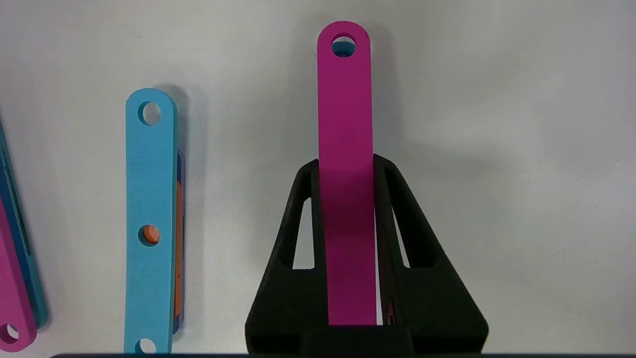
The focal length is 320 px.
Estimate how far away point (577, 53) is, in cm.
12.5
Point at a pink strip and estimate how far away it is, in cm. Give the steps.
Pixel: (345, 99)
Endpoints: (319, 173), (373, 172)
Span in the image = √((373 − 319)² + (173 − 172)²) = 54 px
True span ≈ 2.0 cm
Distance from the camera = focal length × true span ÷ span in the image = 320 × 2.0 ÷ 54 = 11.9 cm
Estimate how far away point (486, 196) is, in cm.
13.3
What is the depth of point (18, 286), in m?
0.142
